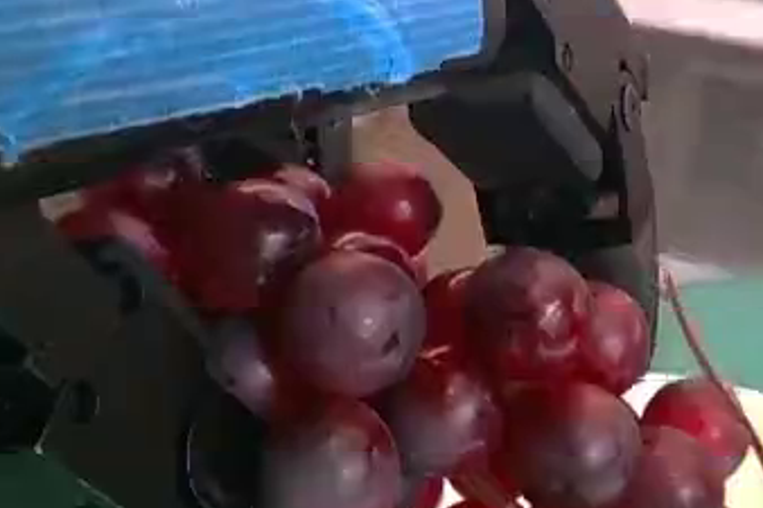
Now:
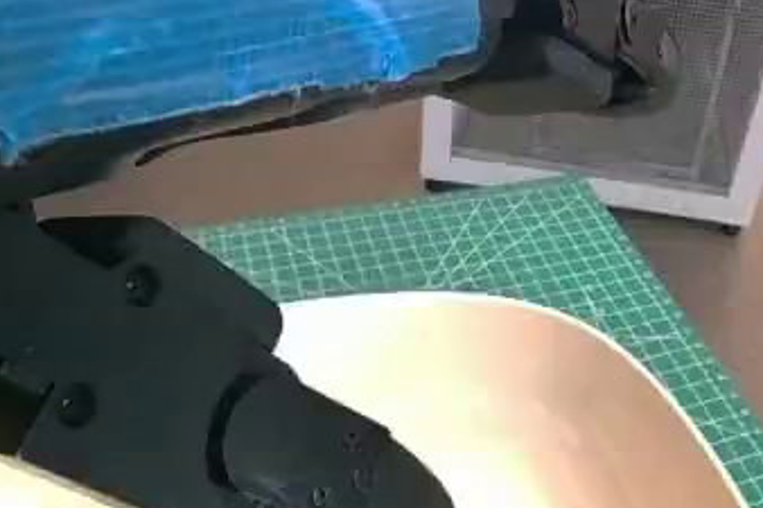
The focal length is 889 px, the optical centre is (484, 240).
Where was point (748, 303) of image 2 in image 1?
out of view
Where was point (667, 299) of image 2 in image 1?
out of view
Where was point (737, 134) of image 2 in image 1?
out of view
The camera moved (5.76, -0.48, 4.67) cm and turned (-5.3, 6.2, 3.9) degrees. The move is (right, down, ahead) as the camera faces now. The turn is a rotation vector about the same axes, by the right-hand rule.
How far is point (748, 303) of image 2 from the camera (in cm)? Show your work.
In image 1: out of view, so can't triangulate
Depth by eye ≈ 162.6 cm
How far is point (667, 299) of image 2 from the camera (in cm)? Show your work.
In image 1: out of view, so can't triangulate
Depth by eye ≈ 42.8 cm
